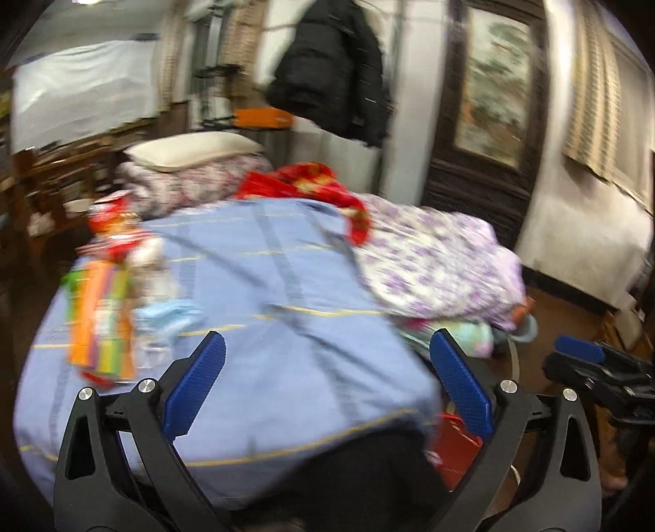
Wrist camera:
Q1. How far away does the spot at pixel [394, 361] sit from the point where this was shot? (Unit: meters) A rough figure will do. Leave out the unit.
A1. 0.24

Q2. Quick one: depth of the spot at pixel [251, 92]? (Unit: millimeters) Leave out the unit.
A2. 1589

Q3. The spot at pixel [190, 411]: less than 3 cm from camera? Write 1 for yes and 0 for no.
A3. 0

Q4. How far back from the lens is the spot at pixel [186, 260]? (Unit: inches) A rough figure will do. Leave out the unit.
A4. 14

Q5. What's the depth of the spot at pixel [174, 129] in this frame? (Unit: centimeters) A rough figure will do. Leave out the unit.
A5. 212

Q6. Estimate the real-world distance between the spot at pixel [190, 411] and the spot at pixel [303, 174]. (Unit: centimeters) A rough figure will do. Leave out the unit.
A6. 113

